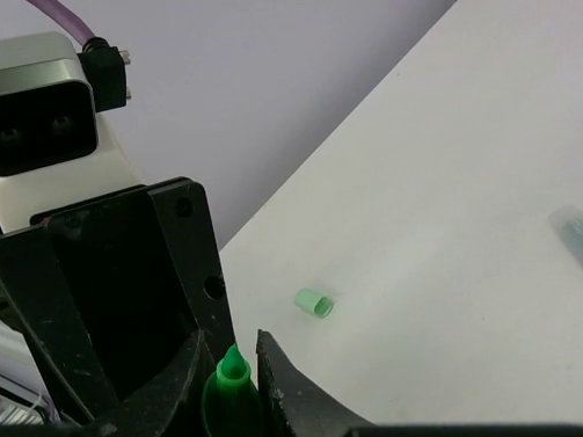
After a left-right flip of the image, is the pale green pen at pixel (x=578, y=241) to the right or left of the green cap at pixel (x=313, y=304)?
left

Approaching the green cap at pixel (x=313, y=304) to sweep it apart from the pale green pen at pixel (x=578, y=241): come at it from the left or right, in camera terms?
right

